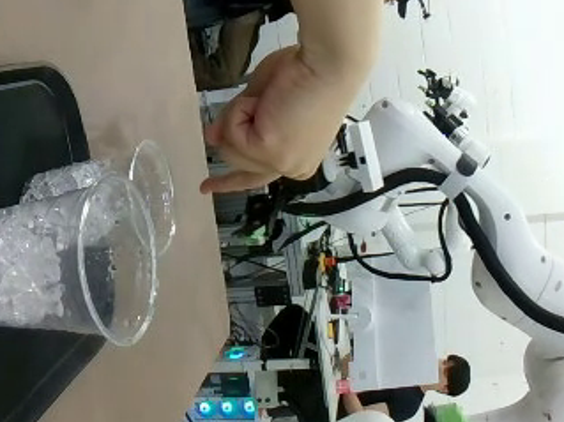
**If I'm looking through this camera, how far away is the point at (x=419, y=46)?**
153.7in.

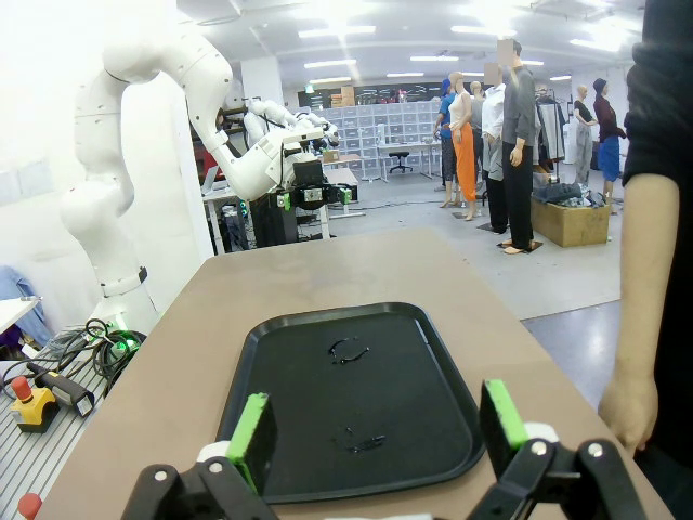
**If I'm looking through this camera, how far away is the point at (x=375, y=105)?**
219.4in.

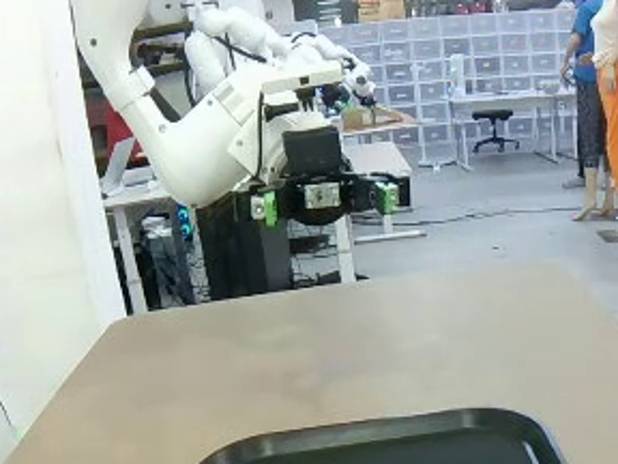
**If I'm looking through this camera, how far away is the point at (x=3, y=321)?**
76.8in.

